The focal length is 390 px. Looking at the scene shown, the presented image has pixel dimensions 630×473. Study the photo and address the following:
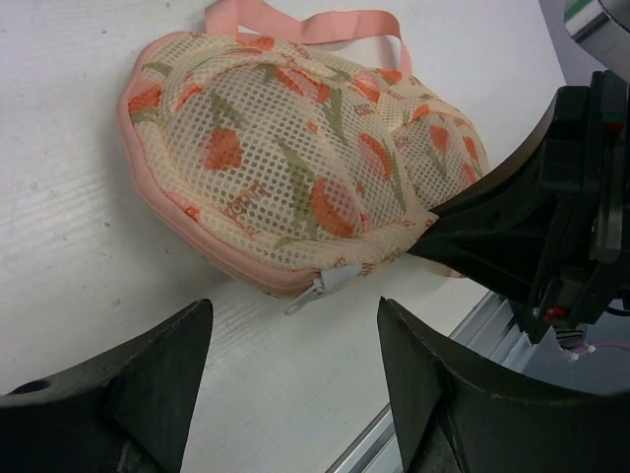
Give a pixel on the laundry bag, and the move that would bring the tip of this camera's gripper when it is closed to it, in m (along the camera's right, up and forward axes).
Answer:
(284, 168), offset (-0.007, 0.055, 0.016)

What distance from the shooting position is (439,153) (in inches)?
10.16

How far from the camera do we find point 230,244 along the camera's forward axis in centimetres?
15.2

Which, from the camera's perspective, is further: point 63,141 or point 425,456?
point 63,141

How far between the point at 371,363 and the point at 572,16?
237 millimetres

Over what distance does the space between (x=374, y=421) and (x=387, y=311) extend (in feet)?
0.590

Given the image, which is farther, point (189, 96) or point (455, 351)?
point (189, 96)

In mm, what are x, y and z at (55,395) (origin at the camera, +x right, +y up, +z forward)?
(-44, -26, 63)

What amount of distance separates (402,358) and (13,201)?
0.593 feet

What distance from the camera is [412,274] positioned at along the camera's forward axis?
0.316 meters

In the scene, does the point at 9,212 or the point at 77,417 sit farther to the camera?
the point at 9,212

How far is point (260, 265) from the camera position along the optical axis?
0.504 ft

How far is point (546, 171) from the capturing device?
0.126 meters

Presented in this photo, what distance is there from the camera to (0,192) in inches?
6.65

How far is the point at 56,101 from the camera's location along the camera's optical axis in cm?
18.5

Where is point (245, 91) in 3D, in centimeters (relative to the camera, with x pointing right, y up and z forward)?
(-3.4, 6.7, 17.2)

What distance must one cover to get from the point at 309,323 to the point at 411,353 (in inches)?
6.27

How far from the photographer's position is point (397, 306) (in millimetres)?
129
